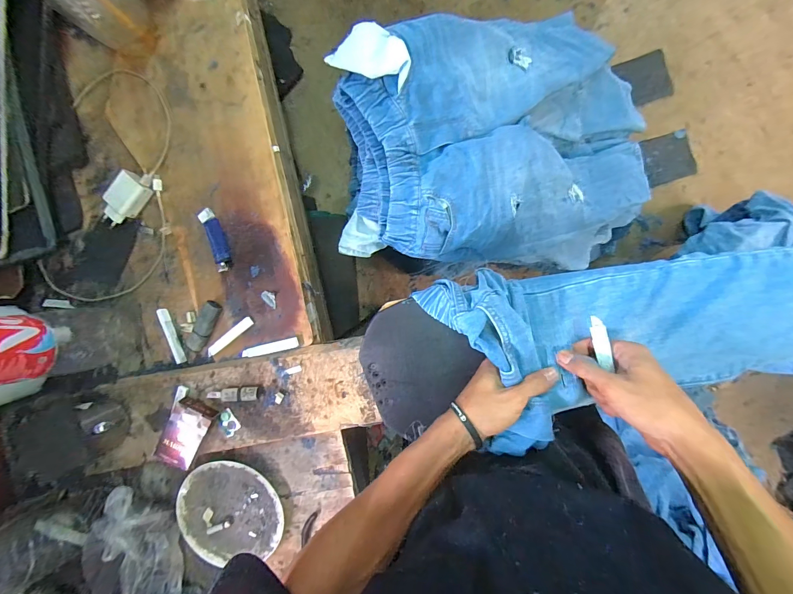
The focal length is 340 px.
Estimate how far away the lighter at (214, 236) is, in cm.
52.3
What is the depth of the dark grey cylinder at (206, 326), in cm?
52.6
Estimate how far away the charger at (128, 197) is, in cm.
53.2
